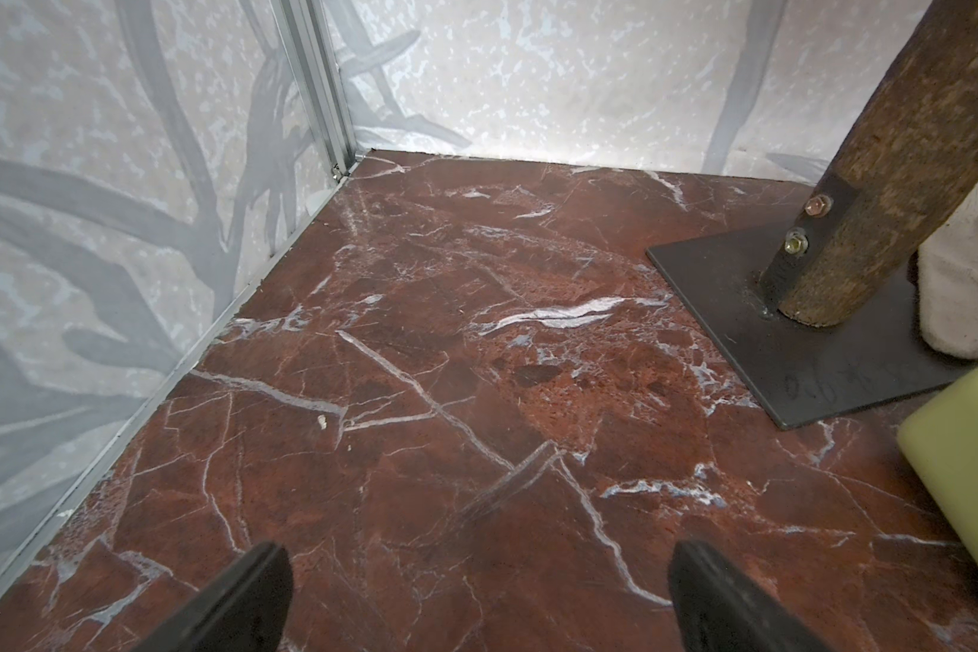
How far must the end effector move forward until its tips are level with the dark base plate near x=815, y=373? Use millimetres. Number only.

125

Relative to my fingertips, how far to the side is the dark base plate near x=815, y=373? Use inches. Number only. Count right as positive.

7.3

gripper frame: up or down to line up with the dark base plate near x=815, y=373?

down

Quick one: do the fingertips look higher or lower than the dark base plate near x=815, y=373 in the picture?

lower

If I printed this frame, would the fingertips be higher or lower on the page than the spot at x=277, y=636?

higher

